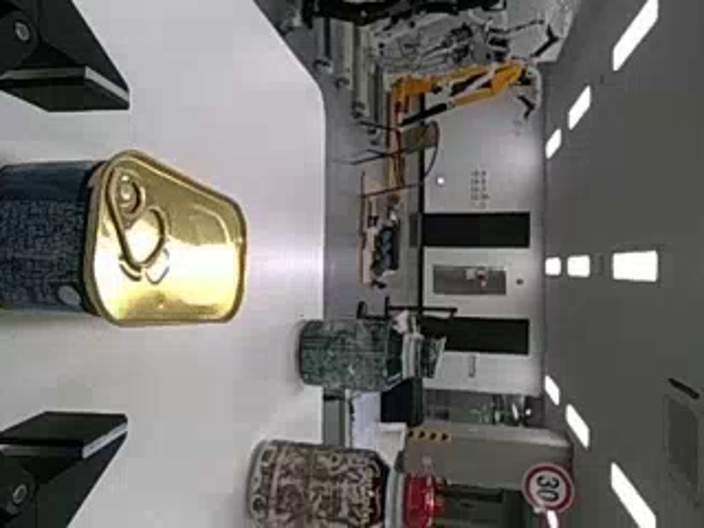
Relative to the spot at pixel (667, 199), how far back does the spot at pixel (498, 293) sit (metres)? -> 4.25m.
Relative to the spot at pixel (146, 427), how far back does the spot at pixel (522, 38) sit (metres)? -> 3.27m.
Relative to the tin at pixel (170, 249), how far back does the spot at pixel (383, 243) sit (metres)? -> 5.35m.
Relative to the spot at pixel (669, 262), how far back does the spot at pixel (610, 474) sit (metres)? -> 1.09m.
